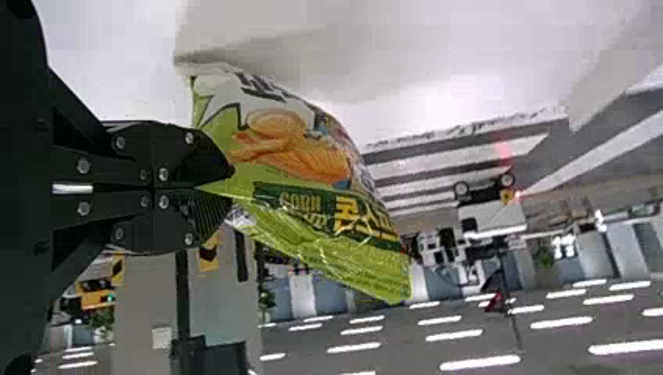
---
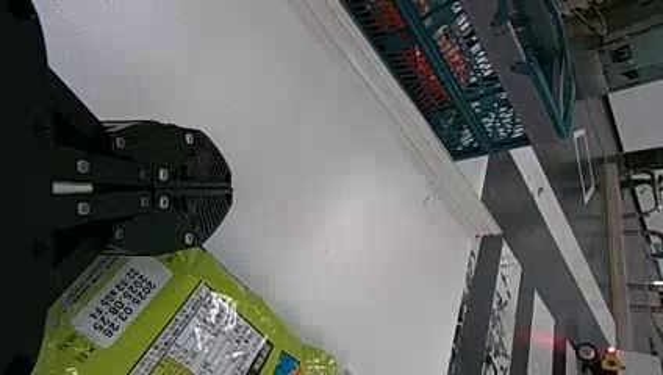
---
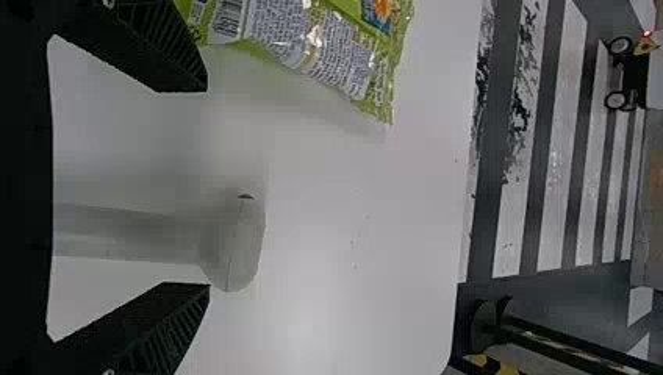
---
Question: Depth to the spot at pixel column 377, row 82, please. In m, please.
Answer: 0.33 metres

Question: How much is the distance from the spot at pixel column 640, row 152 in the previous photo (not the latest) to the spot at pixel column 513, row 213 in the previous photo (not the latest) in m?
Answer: 7.32 metres

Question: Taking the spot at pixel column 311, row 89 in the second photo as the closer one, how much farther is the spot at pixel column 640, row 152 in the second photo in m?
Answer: 7.29 metres

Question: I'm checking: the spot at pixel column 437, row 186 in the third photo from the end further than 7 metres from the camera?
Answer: no

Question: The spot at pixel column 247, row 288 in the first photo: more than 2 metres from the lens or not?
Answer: yes

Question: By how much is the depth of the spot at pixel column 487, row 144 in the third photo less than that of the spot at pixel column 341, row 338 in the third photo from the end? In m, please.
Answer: 7.18 metres

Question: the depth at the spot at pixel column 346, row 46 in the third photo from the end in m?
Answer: 0.31 metres

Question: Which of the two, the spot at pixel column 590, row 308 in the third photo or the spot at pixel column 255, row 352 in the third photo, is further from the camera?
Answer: the spot at pixel column 590, row 308 in the third photo

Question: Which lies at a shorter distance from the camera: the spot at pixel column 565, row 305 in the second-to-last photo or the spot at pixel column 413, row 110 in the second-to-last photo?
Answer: the spot at pixel column 413, row 110 in the second-to-last photo

